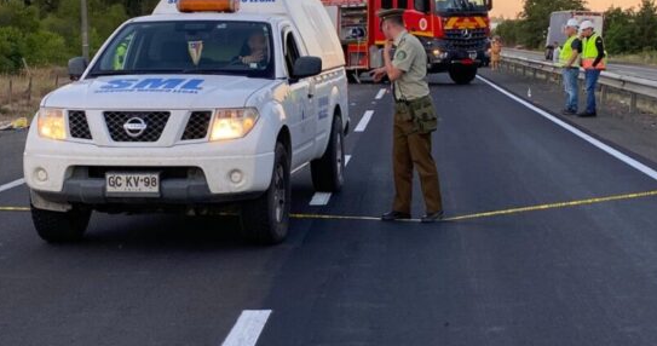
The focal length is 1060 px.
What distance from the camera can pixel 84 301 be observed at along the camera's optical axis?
6.34 metres

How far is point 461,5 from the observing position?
35.6m

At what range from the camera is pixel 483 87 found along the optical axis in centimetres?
3558

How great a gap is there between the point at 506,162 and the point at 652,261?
241 inches

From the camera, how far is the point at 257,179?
757cm

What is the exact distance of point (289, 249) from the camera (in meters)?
7.94

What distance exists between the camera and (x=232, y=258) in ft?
25.2

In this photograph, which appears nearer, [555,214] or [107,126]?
[107,126]

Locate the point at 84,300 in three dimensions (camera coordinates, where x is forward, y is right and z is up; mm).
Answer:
(6374, -1478, -772)

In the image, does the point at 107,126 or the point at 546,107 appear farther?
the point at 546,107

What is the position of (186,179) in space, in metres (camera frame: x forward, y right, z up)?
(7.46, -1.00, -0.05)

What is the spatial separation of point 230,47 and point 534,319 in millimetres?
3946

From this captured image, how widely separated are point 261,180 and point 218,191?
1.15 feet

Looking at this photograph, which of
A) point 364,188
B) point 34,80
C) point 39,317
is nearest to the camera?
point 39,317

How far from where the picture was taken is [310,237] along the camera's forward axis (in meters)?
8.44

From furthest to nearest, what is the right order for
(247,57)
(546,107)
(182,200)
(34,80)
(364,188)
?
1. (34,80)
2. (546,107)
3. (364,188)
4. (247,57)
5. (182,200)

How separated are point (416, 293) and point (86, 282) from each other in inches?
84.4

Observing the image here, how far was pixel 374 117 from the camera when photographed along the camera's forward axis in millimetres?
22153

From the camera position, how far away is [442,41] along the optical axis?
35302 millimetres

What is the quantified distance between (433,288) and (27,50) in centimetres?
5703

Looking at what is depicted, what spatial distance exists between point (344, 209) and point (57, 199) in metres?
3.10

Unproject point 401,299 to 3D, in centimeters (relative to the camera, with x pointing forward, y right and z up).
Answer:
(641, 44, -76)

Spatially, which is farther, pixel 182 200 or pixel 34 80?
pixel 34 80
